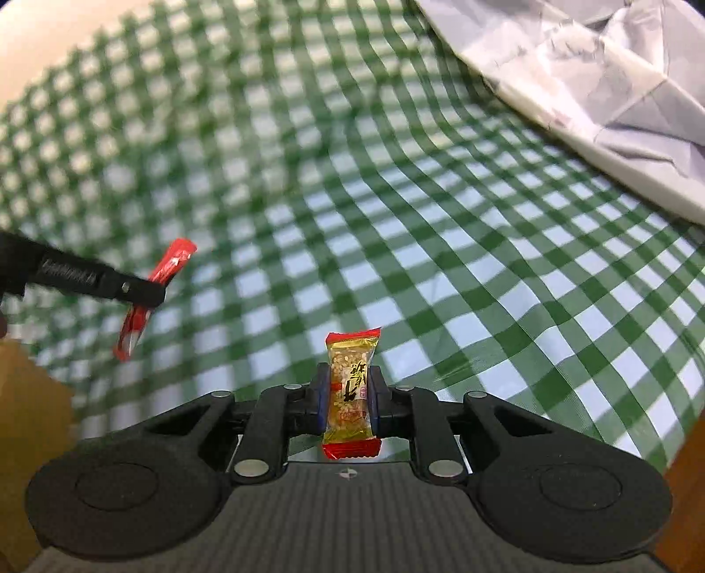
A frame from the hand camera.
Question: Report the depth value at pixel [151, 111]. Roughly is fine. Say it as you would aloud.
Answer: Forty centimetres.

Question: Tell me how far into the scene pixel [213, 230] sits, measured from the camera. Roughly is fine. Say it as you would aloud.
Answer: Forty-two centimetres.

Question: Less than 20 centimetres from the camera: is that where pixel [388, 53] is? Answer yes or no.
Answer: No.

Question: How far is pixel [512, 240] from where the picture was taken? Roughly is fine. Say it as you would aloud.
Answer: Thirty-three centimetres.

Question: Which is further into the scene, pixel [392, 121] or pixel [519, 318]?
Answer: Pixel [392, 121].

